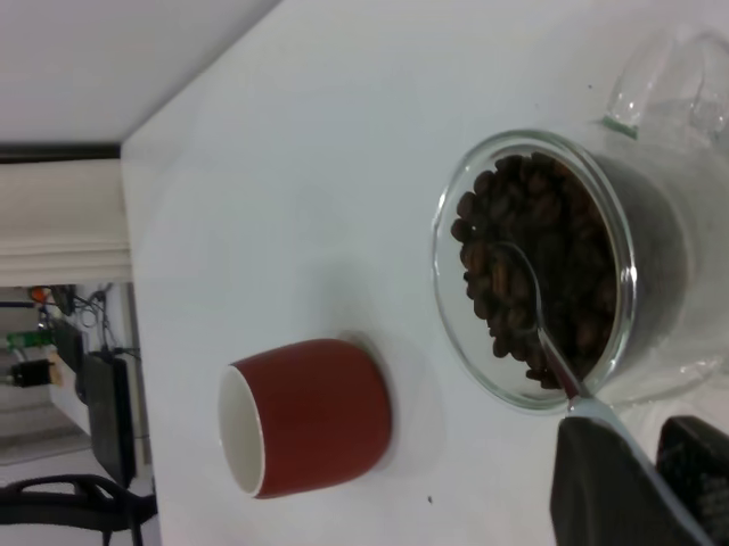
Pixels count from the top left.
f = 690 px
What width must the gripper clear to close on the red cup @ 304,418?
11.1 cm

Which has the larger distance to the camera, the spoon @ 583,404 or the red cup @ 304,418?
the red cup

